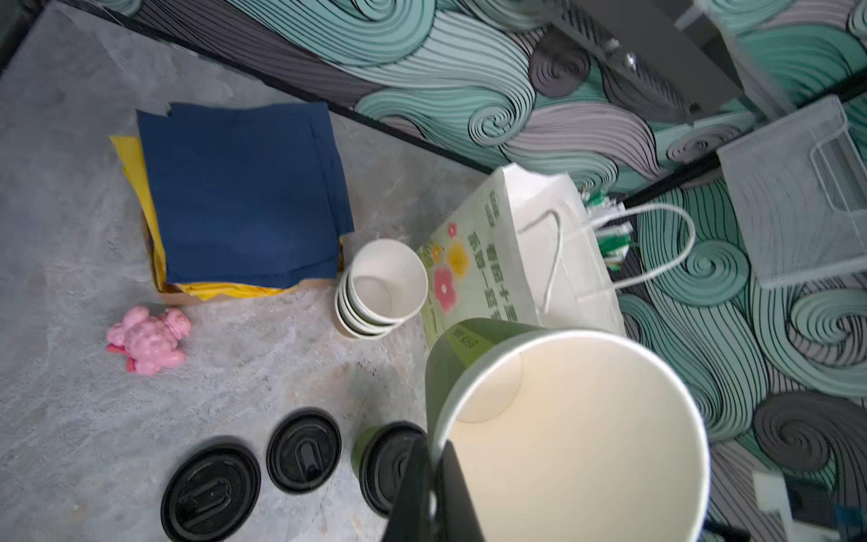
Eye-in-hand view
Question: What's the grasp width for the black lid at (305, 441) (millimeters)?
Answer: 86

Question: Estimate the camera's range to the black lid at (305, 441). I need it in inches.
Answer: 15.0

